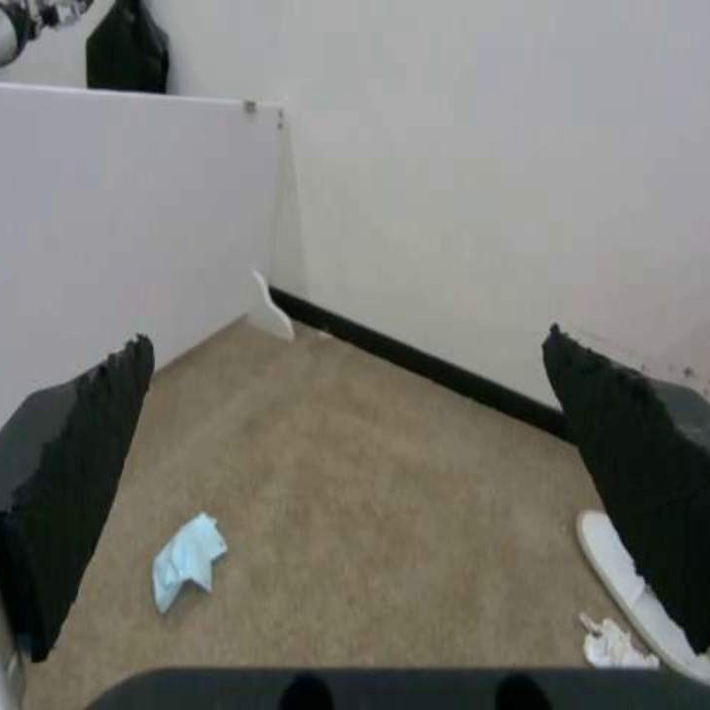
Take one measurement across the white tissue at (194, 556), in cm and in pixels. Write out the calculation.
True size ≈ 10.6 cm
Opposite edges: (152, 577), (225, 543)
Apparent size = √((225 - 152)² + (577 - 543)²) = 81 px
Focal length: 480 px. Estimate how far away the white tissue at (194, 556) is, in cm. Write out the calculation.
Distance = focal length · true size / apparent size = 480 · 10.6 / 81 = 62.8 cm
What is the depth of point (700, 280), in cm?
93.0
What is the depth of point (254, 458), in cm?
85.8
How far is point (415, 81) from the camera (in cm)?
106.0
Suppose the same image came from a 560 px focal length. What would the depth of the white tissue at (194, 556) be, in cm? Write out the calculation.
Distance = focal length · true size / apparent size = 560 · 10.6 / 81 = 73.3 cm
